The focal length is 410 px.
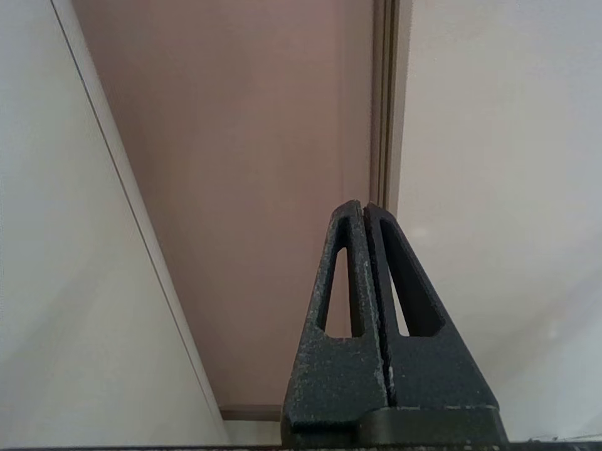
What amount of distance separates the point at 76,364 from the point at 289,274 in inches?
13.67

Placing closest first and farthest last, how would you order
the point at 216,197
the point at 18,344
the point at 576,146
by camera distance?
1. the point at 18,344
2. the point at 576,146
3. the point at 216,197

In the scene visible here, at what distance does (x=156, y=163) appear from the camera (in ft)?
1.87

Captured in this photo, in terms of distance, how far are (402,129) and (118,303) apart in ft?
1.17

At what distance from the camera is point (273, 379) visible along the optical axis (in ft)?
2.79

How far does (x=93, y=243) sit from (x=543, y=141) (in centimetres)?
46.6

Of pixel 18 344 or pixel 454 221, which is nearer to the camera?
pixel 18 344

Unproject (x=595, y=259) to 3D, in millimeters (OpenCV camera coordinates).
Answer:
(365, 42, 478)

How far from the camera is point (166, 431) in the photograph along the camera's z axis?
21.93 inches

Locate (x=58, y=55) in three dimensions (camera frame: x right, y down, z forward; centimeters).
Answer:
(-21.9, -15.4, 38.1)

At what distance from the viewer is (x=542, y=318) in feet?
1.76

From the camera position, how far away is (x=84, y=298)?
40.1 cm

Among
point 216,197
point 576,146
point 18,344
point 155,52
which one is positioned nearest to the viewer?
point 18,344

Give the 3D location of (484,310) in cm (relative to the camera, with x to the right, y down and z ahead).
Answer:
(24.7, 11.4, 52.9)

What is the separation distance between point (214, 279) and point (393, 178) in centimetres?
38.3

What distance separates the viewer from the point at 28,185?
1.111ft

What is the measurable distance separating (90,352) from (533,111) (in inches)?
19.32

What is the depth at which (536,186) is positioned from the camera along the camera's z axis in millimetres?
425

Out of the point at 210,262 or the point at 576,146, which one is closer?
the point at 576,146

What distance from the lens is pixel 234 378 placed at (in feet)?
2.80

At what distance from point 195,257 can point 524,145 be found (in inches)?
19.37

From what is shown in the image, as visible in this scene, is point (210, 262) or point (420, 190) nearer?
point (420, 190)

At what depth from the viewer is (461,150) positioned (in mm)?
403
